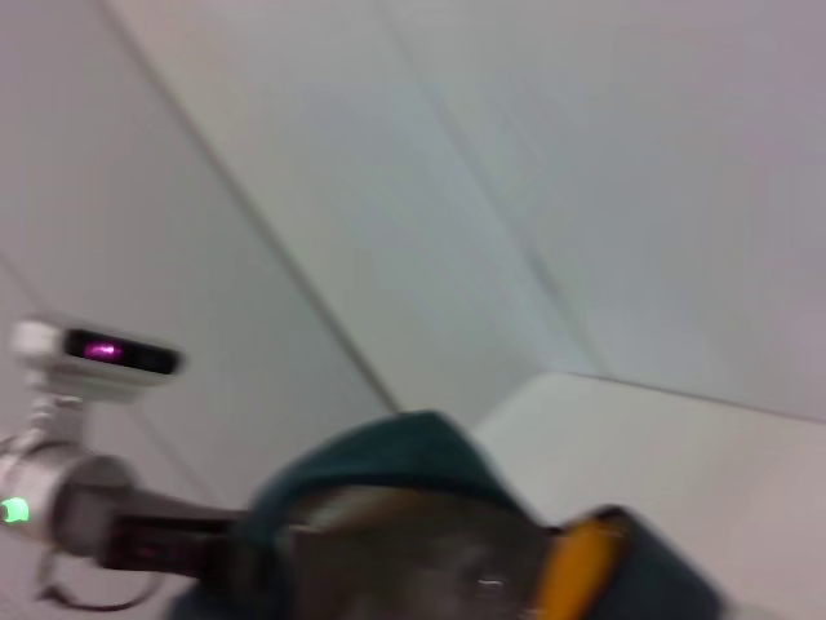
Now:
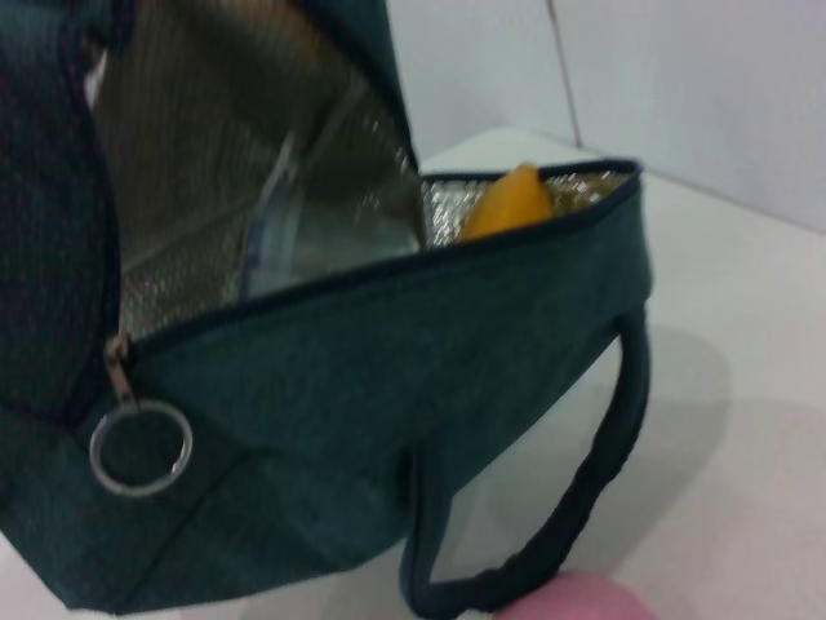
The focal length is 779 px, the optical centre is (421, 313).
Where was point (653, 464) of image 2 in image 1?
out of view
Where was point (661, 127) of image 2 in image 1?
[655, 356]
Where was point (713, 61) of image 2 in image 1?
[670, 308]
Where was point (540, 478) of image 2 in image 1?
out of view
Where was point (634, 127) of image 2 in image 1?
[635, 359]
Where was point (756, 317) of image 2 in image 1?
[774, 505]
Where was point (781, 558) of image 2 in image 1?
out of view
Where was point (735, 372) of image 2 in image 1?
[766, 561]
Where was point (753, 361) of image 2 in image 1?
[778, 546]
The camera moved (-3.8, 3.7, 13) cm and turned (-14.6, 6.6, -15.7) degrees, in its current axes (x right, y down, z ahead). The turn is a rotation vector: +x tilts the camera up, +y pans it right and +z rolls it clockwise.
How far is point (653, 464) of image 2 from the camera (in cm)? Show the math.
Match in image 1: out of view, so can't triangulate
Depth ≈ 36.3 cm
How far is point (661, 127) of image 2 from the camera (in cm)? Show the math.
Match in image 1: (655, 356)
Lens distortion: small
Corrected for the turn = (655, 356) rotated by (14.6, -6.6, 15.7) degrees = (569, 208)
Shift in x = 569 - 661 = -92 px
Pixels from centre = 569 - 421 = 148 px
Depth = (focal length · move right - pixels from centre · move ahead) / shift = (779 · (-3.8) - 148 · 13) / (-92) = (-2960.2 - 1924) / (-92) = -4884.2 / (-92) = 53.1 cm
